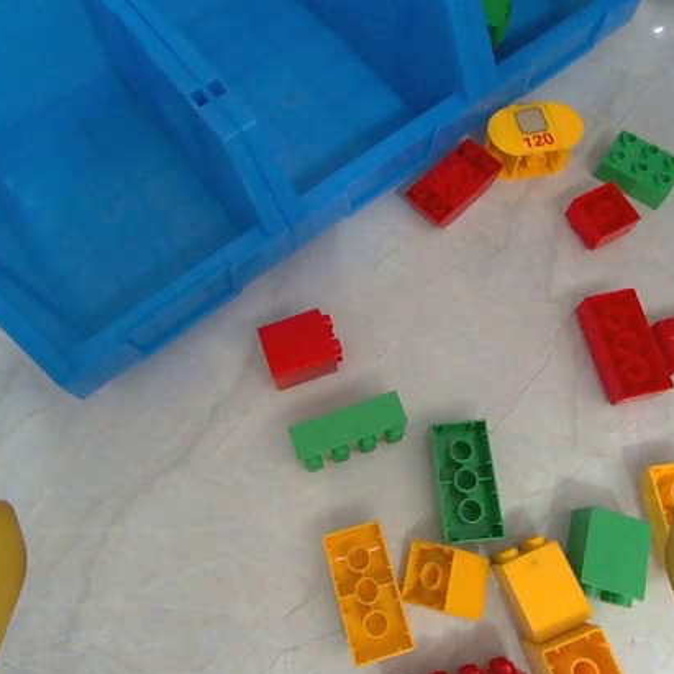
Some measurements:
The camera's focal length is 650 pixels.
Which way, left or right, should the green lego at (637, 166) be dragged across the image to reach the long green brick at (332, 435)?
Answer: left
Is the yellow brick at (550, 604) narrower than a width of 1.8 centimetres?
Answer: no
In the picture, would the long green brick at (332, 435) be moved right or left to get to the yellow brick at (550, 604)?
Answer: right
For reaching the green lego at (637, 166), does the yellow brick at (550, 604) go up or down in the picture?
Answer: up
Using the yellow brick at (550, 604) as the origin, is the long green brick at (332, 435) up or down along the image's vertical axis?
Answer: up
